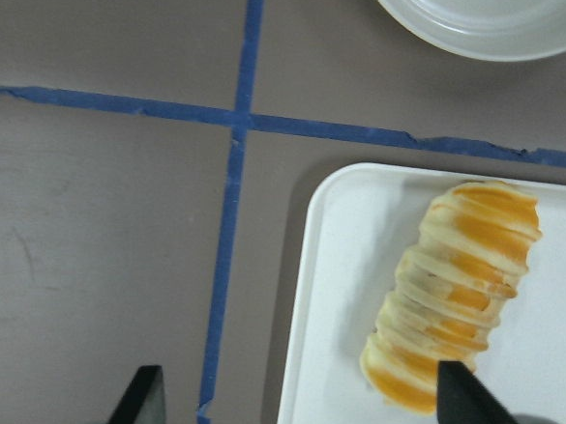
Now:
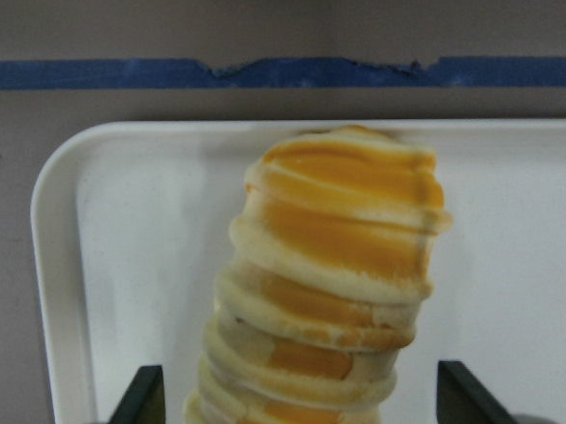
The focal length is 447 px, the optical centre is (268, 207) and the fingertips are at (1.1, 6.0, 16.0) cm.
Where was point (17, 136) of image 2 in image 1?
[300, 161]
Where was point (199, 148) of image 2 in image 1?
[402, 181]
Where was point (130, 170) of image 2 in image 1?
[361, 188]
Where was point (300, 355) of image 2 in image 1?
[465, 295]
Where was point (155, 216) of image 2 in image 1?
[367, 216]
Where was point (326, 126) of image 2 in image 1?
[481, 178]
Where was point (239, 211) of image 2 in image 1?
[420, 218]
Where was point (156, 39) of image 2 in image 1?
[387, 118]
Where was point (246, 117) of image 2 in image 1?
[433, 168]
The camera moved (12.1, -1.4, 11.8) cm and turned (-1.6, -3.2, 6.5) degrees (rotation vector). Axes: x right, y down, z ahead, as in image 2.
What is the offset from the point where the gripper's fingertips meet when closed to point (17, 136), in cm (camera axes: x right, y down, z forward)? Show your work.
In image 1: (300, 161)
Lens distortion: small
With the camera's turn undone = (300, 161) rotated by (1.6, 3.2, -6.5) degrees = (319, 143)
Disparity in x = 319 - 17 = 302 px
Pixels from centre = 319 - 268 = 51 px
Depth = (focal length * move right - pixels from centre * move ahead) / disparity = (447 * 12.1 - 51 * 11.8) / 302 = (5408.7 - 601.8) / 302 = 4806.9 / 302 = 15.9 cm
Right of the camera = (x - centre x) * depth / focal length = (17 - 268) * 15.9 / 447 = -8.9 cm
Down from the camera = (y - centre y) * depth / focal length = (136 - 207) * 15.9 / 447 = -2.5 cm
From the fingertips = (right, down, depth) - fingertips = (-8.9, -2.5, 15.9) - (1.1, 6.0, 16.0) = (-10.0, -8.5, -0.1) cm
If I closed now, would that point be between the fingertips? no
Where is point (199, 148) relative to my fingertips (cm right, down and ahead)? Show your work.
In image 1: (402, 181)
Lens distortion: small
With the camera's turn undone = (402, 181) rotated by (1.6, 3.2, -6.5) degrees = (425, 151)
Disparity in x = 425 - 199 = 226 px
Pixels from centre = 425 - 268 = 157 px
Depth = (focal length * move right - pixels from centre * move ahead) / disparity = (447 * 12.1 - 157 * 11.8) / 226 = (5408.7 - 1852.6) / 226 = 3556.1 / 226 = 15.7 cm
Right of the camera = (x - centre x) * depth / focal length = (199 - 268) * 15.7 / 447 = -2.4 cm
Down from the camera = (y - centre y) * depth / focal length = (148 - 207) * 15.7 / 447 = -2.1 cm
From the fingertips = (right, down, depth) - fingertips = (-2.4, -2.1, 15.7) - (1.1, 6.0, 16.0) = (-3.5, -8.1, -0.3) cm
If I closed now, would that point be between the fingertips? no
